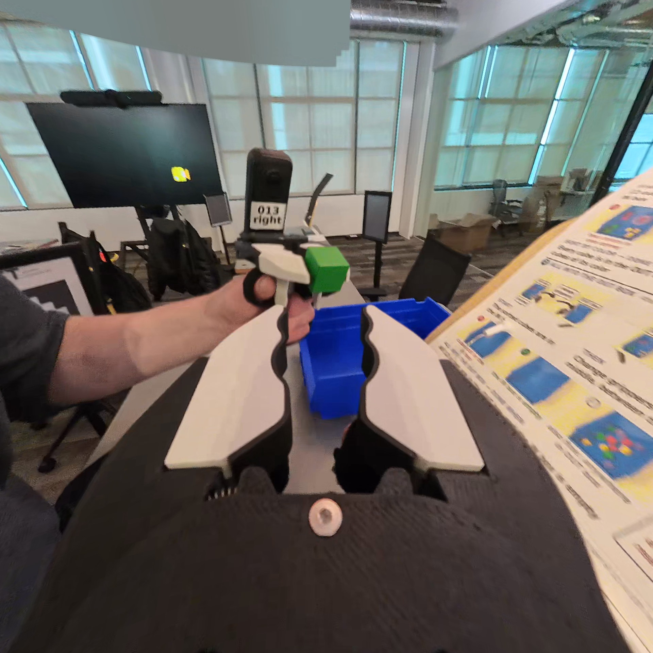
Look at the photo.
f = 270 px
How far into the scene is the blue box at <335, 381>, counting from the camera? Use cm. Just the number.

39.3

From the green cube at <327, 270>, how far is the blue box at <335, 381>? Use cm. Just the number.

23.0

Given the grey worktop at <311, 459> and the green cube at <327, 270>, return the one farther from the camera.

grey worktop

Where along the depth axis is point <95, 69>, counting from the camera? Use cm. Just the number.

339.2

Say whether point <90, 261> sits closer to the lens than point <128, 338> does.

no

